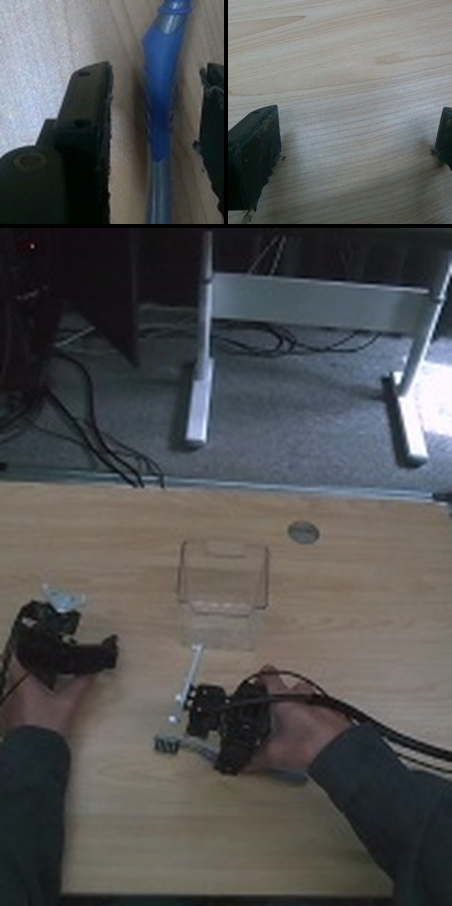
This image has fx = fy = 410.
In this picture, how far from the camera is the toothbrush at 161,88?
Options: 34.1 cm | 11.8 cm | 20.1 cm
11.8 cm
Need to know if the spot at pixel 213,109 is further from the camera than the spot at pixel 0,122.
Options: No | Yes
No
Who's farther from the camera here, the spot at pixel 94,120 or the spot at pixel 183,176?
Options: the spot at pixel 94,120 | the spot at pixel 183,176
the spot at pixel 183,176
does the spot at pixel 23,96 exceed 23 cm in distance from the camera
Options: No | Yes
No
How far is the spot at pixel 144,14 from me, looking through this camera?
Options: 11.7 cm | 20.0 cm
11.7 cm
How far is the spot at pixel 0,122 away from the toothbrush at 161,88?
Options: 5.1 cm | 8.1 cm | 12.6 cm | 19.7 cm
5.1 cm
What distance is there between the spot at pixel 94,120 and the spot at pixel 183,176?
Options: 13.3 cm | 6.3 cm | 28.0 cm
6.3 cm
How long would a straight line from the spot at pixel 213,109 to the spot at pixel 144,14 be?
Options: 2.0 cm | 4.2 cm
4.2 cm
